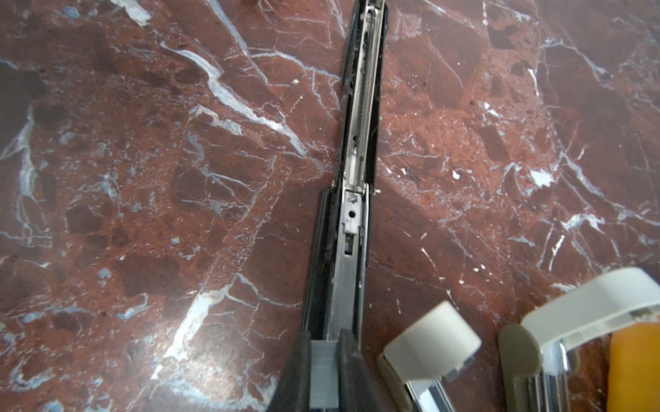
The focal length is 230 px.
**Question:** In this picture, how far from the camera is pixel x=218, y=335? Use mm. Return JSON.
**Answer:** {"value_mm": 129}

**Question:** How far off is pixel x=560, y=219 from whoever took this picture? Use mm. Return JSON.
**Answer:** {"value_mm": 183}

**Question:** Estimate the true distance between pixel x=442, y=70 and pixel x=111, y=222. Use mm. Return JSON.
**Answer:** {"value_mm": 264}

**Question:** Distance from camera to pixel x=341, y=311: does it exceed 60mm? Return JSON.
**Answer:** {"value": true}

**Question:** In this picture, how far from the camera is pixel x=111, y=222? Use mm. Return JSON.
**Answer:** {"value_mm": 134}

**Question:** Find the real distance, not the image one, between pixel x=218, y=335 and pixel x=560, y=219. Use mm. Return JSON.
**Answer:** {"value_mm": 259}

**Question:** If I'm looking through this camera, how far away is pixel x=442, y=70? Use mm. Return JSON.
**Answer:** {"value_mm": 201}

